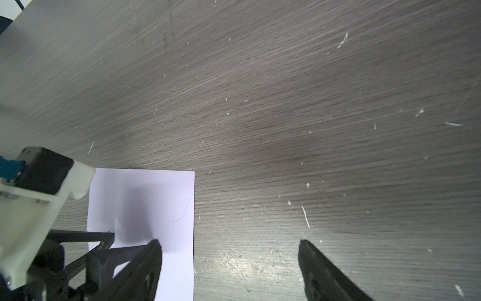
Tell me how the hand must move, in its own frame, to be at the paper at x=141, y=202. 112mm to the left, 64mm down, 106mm forward
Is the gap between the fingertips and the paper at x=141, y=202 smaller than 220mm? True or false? true
